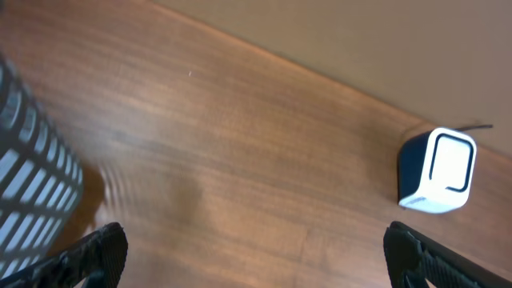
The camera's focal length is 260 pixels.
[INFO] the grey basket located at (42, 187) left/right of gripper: left
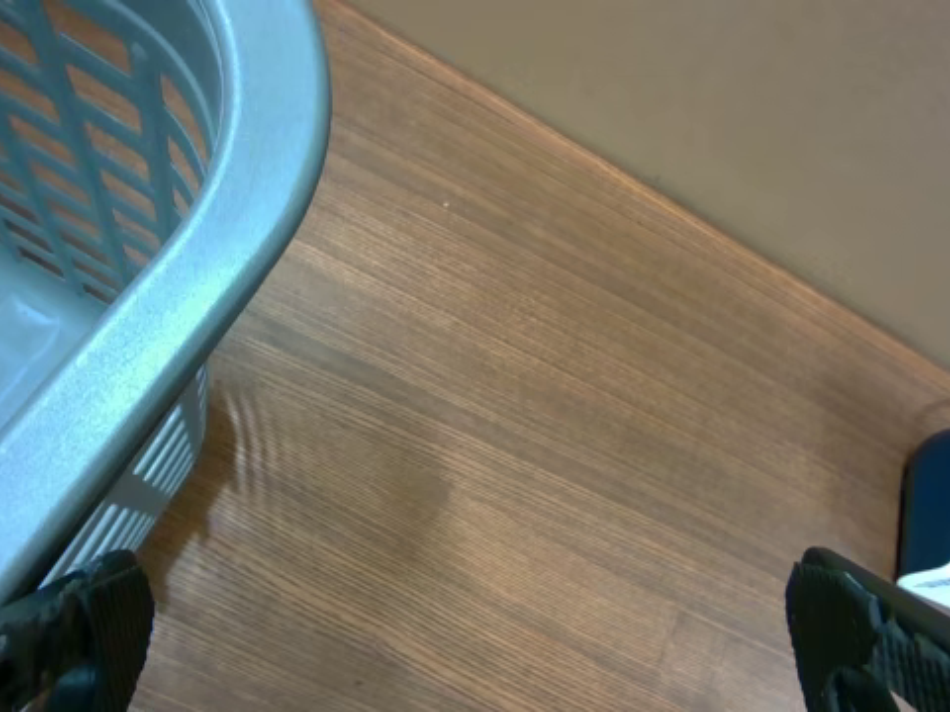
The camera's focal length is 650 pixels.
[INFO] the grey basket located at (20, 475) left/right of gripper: left
